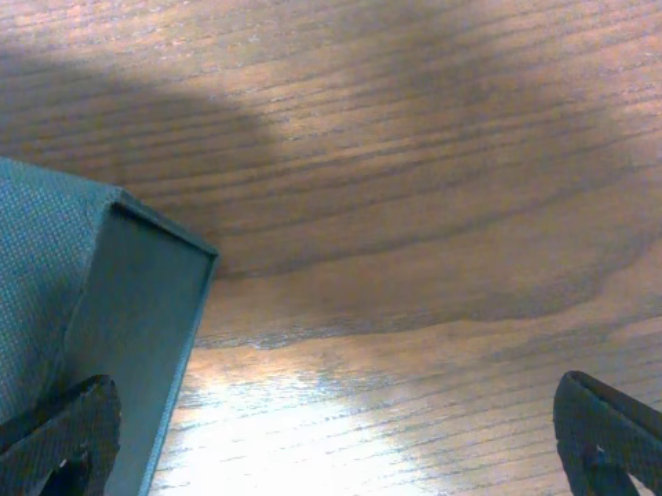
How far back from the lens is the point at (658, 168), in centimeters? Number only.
16.9
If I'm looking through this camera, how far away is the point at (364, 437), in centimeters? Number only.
15.6
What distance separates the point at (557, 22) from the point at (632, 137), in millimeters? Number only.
55
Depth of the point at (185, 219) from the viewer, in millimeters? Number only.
169
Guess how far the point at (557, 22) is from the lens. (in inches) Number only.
7.1
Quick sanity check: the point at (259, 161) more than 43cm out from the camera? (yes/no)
No.
